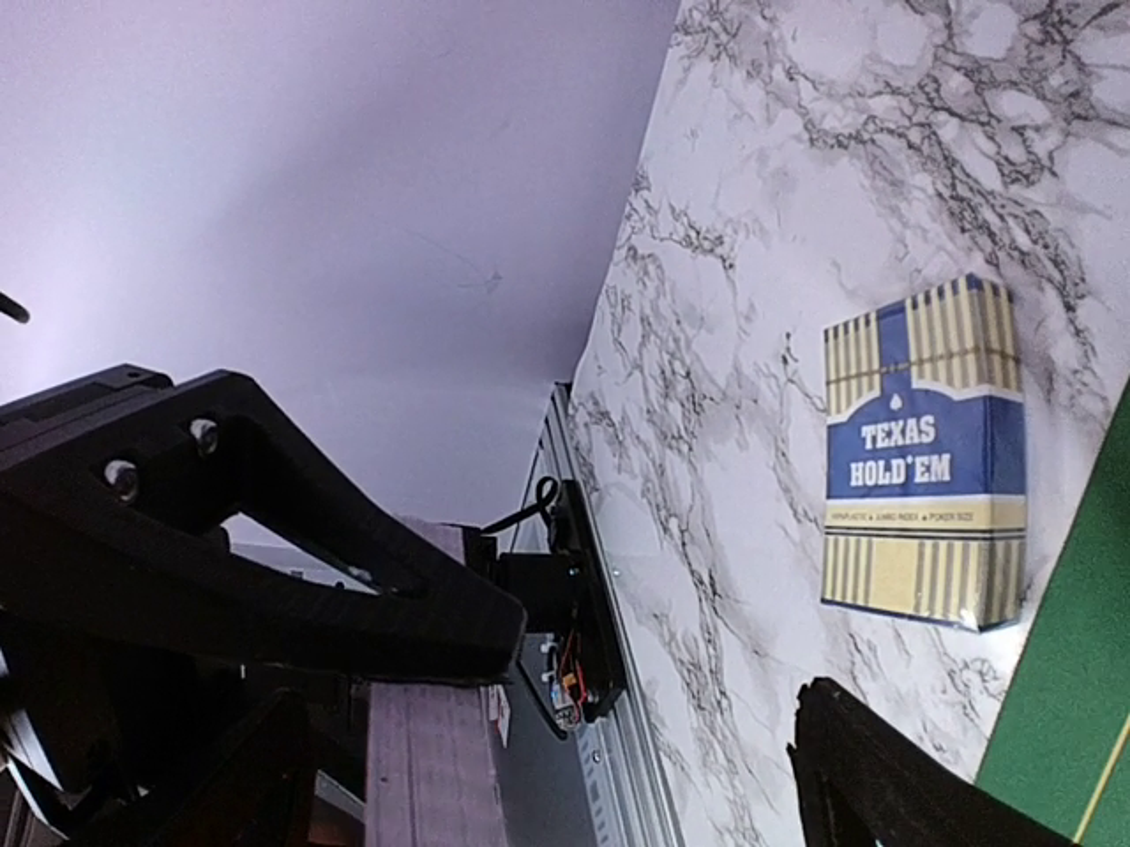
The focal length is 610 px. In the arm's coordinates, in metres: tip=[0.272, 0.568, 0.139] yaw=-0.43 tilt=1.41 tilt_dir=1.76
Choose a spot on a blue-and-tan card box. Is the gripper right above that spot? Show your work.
Blue-and-tan card box: at (927, 503)
Where the gripper would land: (557, 727)
Error right in the image ≈ 0.002 m
Error up in the image ≈ 0.046 m
Image right, in the arm's axes = (cos(yaw), sin(yaw)) = (cos(-0.43), sin(-0.43)) = (0.909, -0.417)
Image up, in the arm's axes = (-sin(yaw), cos(yaw)) = (0.417, 0.909)
Move = error right × image right + error up × image up = 0.002 × (0.909, -0.417) + 0.046 × (0.417, 0.909) = (0.021, 0.041) m
Target = tip + move = (0.272, 0.568) + (0.021, 0.041) = (0.293, 0.609) m
Length of the move = √(0.021² + 0.041²) = 0.046 m
Lined up (within 0.02 m)? 0.046 ≥ 0.02, so no
